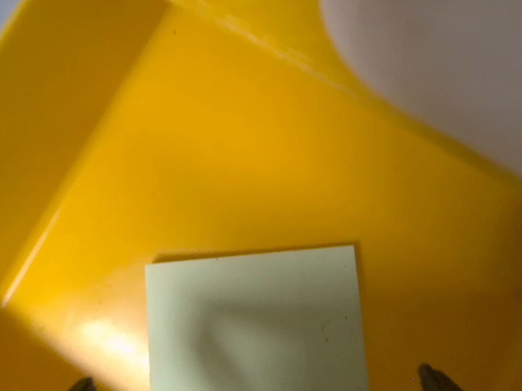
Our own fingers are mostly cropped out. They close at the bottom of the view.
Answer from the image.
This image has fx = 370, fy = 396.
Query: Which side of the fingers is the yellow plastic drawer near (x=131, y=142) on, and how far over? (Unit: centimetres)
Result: For the yellow plastic drawer near (x=131, y=142): 4.7 centimetres to the left.
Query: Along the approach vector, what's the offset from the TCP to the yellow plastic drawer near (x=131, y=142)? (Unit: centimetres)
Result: 7.0 centimetres or so.
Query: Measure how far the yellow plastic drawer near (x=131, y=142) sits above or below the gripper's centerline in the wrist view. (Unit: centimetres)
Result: That's 3.6 centimetres up, gripper frame.
